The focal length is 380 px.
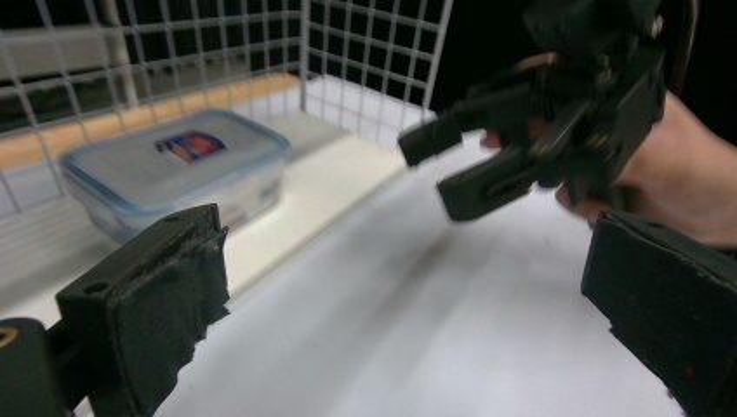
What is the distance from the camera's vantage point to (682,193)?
0.674ft

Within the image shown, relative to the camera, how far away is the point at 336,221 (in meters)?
0.302

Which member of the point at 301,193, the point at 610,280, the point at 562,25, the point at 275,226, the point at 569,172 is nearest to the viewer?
the point at 610,280

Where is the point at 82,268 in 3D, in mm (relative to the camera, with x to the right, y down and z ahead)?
(-170, 35, 222)

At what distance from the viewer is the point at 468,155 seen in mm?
447

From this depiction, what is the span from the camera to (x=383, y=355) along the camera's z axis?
0.221 m

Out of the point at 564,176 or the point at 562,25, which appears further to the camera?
the point at 562,25

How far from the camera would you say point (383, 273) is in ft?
0.900

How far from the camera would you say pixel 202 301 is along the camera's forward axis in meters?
0.081

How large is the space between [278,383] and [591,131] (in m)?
0.199

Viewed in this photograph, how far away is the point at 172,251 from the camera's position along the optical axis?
0.238 ft

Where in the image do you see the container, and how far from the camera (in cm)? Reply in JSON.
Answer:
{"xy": [178, 179], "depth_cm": 22.2}

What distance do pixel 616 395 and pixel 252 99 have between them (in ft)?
1.499

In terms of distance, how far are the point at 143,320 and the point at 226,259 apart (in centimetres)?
19.2

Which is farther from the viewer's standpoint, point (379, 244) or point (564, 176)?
point (379, 244)

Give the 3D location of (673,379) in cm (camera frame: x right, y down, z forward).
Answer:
(5.7, 3.2, 7.0)

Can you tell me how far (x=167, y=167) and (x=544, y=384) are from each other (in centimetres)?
25.9

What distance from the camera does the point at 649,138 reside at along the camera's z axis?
0.190m
